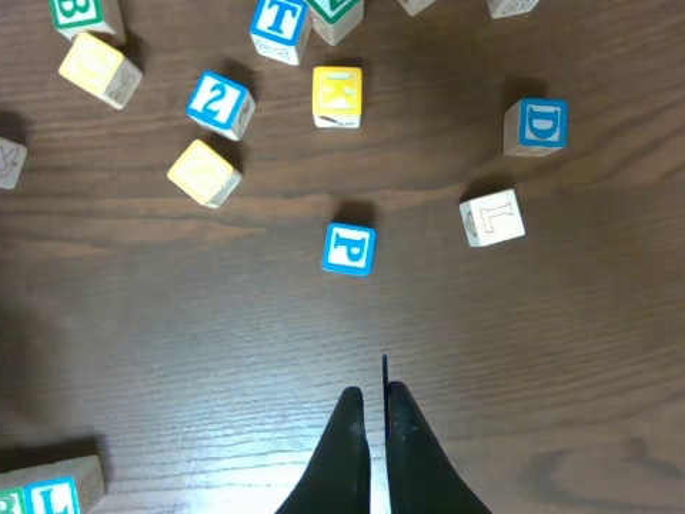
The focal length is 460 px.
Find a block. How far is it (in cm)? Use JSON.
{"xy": [97, 66], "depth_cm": 28.1}
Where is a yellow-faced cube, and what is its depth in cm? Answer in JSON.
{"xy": [334, 106], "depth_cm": 28.9}
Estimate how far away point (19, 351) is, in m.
0.309
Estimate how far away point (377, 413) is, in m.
0.079
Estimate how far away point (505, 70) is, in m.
0.326
